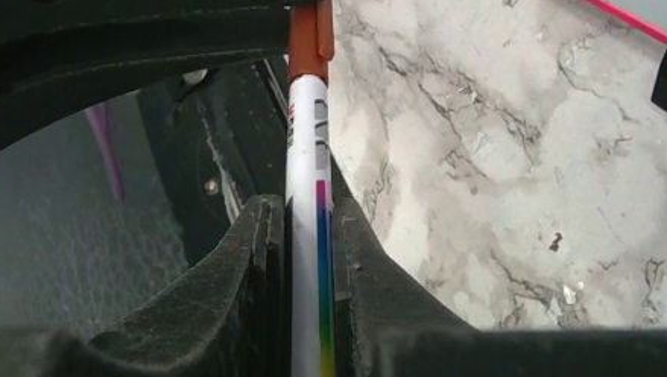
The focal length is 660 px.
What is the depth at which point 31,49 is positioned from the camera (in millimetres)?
165

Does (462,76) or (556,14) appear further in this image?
(462,76)

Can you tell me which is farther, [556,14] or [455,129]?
[455,129]

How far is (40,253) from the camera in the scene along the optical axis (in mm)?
641

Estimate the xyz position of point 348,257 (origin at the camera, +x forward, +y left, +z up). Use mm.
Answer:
(105, -2, -11)

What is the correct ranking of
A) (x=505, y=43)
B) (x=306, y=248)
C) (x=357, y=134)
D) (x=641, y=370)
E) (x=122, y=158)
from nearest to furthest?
(x=641, y=370)
(x=306, y=248)
(x=505, y=43)
(x=357, y=134)
(x=122, y=158)

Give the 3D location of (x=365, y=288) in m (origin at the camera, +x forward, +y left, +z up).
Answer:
(0.093, -0.004, -0.014)

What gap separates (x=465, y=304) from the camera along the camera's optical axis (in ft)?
1.180

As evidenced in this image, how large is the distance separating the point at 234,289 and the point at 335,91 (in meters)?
0.355

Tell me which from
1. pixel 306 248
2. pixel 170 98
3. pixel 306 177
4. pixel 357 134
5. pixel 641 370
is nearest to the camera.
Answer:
pixel 641 370

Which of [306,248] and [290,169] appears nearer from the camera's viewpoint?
[306,248]

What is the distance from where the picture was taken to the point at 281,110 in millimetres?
468

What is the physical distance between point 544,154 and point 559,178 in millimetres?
15

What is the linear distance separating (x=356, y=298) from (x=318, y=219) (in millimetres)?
42

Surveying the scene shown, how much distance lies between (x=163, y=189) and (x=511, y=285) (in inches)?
11.84

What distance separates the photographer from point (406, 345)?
34 mm

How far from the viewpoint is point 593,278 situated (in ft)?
1.051

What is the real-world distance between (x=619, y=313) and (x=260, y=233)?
24.7cm

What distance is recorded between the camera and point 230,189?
1.588 ft

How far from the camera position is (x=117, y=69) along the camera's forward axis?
17.5 cm

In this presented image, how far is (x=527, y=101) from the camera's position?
0.352 m

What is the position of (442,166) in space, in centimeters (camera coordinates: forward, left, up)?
(37.9, -6.3, 1.3)
